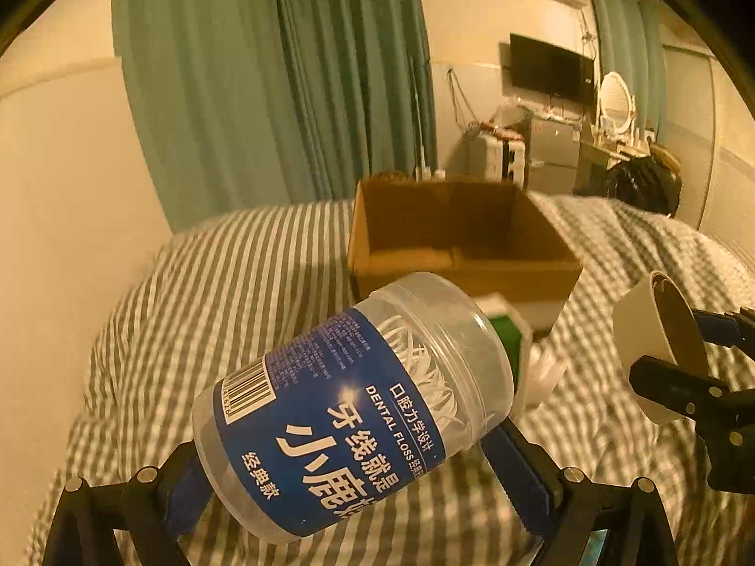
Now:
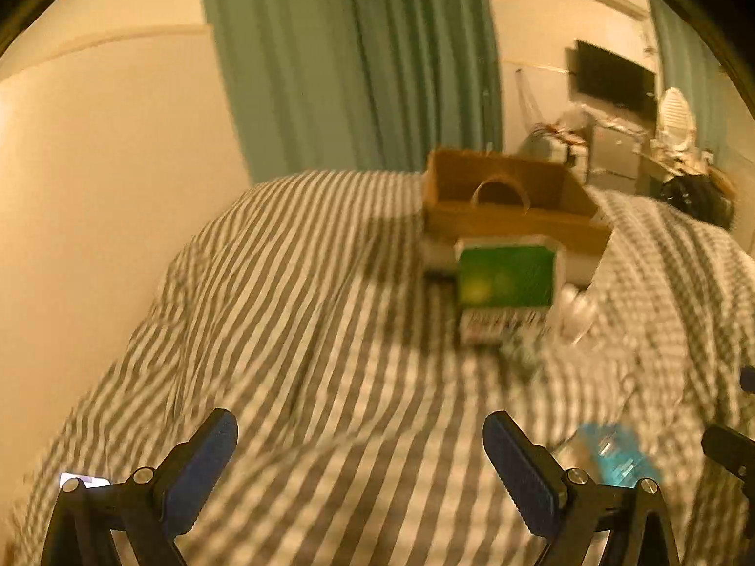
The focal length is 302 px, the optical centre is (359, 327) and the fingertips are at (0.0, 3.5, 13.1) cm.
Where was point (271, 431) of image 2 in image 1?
[222, 562]
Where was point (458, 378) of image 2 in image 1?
[410, 485]
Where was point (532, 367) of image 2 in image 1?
[493, 470]
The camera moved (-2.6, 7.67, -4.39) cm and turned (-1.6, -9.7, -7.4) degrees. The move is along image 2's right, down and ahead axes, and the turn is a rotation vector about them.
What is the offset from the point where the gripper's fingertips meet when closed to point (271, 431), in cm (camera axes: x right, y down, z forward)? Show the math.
In image 1: (222, 562)
Lens distortion: too large to triangulate
Depth ≈ 22.7 cm
Right of the camera ≈ -7.1 cm
Down from the camera ≈ 8.4 cm
Offset = (right, down, depth) - fingertips = (-7.1, 8.4, 22.7) - (0.0, 3.5, 13.1) = (-7.1, 4.9, 9.6) cm
Would closing now pinch that exact spot? no
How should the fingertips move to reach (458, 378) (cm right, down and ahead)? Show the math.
In image 1: (410, 485)
Lens distortion: too large to triangulate
Depth ≈ 24.8 cm
Right of the camera ≈ 8.6 cm
Down from the camera ≈ 4.4 cm
Offset = (right, down, depth) - fingertips = (8.6, 4.4, 24.8) - (0.0, 3.5, 13.1) = (8.6, 0.9, 11.7) cm
Would closing now pinch that exact spot? no
